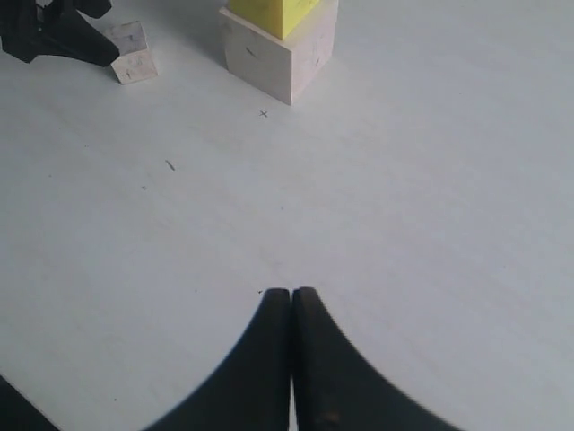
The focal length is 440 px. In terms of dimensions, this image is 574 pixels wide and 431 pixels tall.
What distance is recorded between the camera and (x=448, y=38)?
490 mm

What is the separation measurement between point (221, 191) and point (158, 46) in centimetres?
19.4

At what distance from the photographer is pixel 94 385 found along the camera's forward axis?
1.139ft

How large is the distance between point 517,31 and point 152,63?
15.56 inches

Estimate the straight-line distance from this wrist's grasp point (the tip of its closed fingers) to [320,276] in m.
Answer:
0.264

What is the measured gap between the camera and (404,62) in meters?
0.476

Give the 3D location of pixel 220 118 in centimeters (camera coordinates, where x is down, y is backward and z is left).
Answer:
(-8.0, -44.9, 6.7)

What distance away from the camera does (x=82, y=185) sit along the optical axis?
42.0cm

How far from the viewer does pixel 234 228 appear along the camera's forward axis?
40.0cm

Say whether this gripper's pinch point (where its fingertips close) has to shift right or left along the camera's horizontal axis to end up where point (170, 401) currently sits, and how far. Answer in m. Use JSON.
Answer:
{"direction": "left", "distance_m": 0.090}

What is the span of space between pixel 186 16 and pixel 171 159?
184 mm

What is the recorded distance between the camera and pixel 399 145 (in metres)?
0.434

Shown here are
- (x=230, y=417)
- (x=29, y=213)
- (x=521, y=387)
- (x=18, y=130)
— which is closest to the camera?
(x=230, y=417)

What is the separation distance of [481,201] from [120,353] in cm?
33.8

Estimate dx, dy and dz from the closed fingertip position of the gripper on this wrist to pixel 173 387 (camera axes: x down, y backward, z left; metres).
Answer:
(0.113, -0.226, 0.089)

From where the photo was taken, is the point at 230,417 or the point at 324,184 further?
the point at 324,184

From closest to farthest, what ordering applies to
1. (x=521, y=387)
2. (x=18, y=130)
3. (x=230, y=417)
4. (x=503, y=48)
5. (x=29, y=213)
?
(x=230, y=417) < (x=521, y=387) < (x=29, y=213) < (x=18, y=130) < (x=503, y=48)

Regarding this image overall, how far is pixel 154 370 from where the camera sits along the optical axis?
0.351m

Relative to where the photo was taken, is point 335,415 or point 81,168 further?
point 81,168

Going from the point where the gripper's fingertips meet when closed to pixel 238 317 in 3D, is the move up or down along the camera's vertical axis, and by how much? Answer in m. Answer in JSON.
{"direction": "down", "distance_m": 0.065}

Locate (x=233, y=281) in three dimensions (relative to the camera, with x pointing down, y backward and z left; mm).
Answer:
(71, -380, 45)

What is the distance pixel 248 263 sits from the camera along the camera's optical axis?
1.267 feet

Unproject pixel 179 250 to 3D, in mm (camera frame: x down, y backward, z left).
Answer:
(47, -392, 94)

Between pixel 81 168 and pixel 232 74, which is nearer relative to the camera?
pixel 81 168

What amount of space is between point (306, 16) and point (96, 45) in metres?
0.187

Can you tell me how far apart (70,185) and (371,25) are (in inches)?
14.10

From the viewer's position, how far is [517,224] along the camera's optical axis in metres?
0.399
